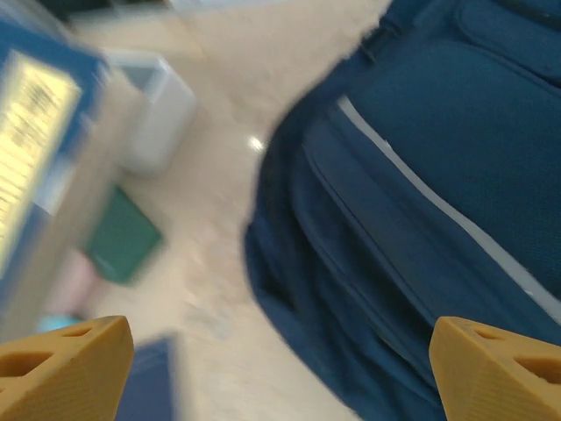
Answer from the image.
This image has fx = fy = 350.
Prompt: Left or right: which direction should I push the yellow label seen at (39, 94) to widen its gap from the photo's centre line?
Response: left

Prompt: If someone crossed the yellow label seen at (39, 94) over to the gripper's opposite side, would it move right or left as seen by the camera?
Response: right

